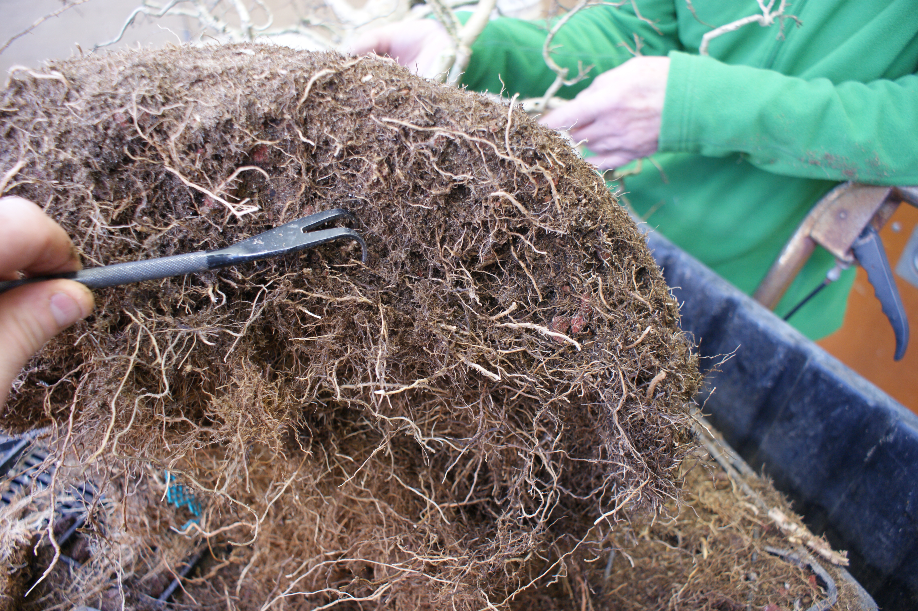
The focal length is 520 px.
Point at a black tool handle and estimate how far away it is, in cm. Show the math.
Pixel: (883, 284)
Opposite edges: (864, 229), (904, 355)
Size in the image = √((904 − 864)² + (355 − 229)²) = 132 px
Real size ≈ 10.0 cm
Depth = focal length × real size ÷ size in the image = 520 × 10.0 ÷ 132 = 39.4 cm
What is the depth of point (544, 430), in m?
0.288
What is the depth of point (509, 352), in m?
0.273
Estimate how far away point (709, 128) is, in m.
0.387
